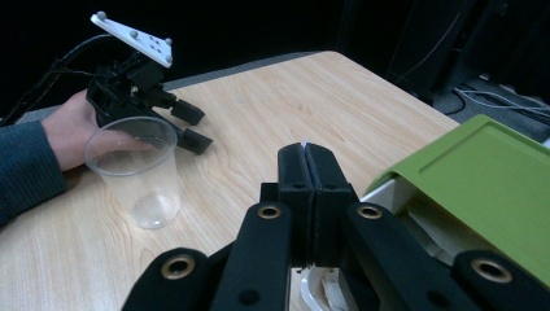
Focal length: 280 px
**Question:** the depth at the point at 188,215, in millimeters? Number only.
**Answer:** 289

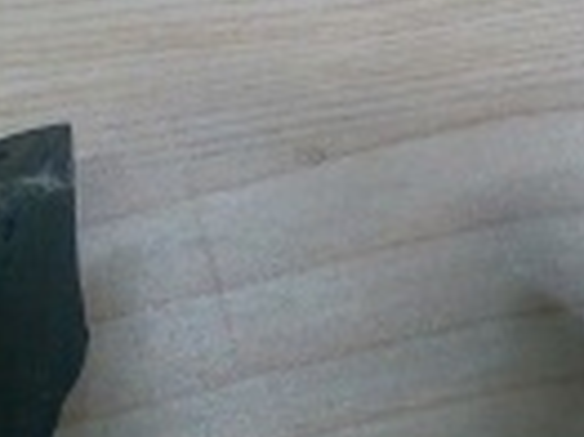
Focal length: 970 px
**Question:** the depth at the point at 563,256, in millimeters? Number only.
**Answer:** 115

